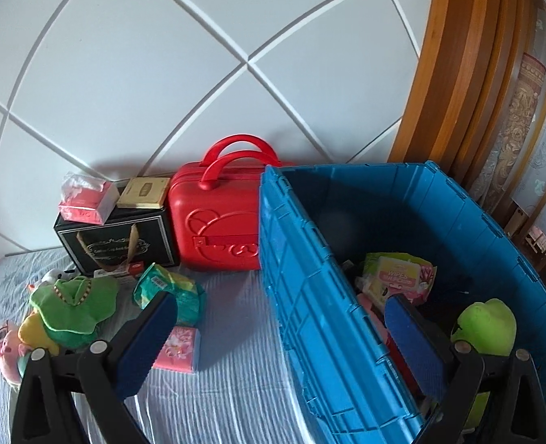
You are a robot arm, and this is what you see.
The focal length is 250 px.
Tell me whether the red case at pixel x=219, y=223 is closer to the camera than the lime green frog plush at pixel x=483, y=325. no
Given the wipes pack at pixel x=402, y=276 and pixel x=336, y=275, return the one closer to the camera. That's pixel x=336, y=275.
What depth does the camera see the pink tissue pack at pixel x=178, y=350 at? 39.3 cm from the camera.
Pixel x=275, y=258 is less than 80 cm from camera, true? yes
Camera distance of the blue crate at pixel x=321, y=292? Looks like 24.6 cm.
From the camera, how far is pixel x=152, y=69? Around 39.9 cm.
